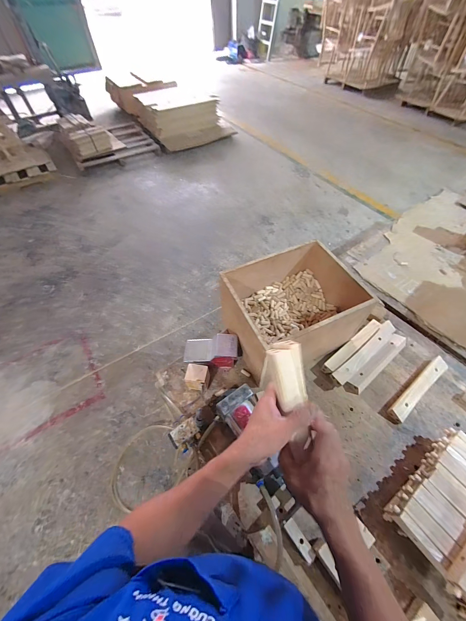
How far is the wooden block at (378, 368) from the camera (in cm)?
76.7
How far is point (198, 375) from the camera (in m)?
0.69
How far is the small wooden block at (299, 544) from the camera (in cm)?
53.0
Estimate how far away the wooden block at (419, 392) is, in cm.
72.2
